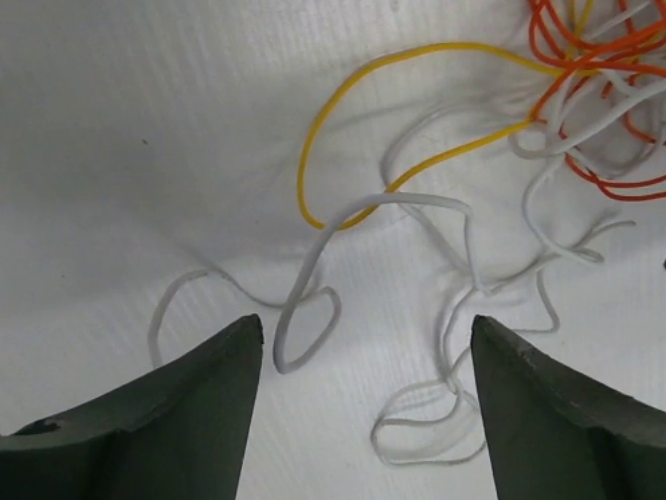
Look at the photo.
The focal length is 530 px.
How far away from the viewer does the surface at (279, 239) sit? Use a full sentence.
The surface at (279, 239) has a depth from the camera of 6.8 inches.
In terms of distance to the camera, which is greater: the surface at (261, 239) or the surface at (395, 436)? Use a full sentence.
Of the surface at (261, 239) and the surface at (395, 436), the one sitting further away is the surface at (395, 436).
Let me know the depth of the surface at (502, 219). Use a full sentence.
The photo places the surface at (502, 219) at a depth of 7.5 inches.
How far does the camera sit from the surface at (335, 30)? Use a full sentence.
The distance from the camera to the surface at (335, 30) comes out to 5.9 inches.
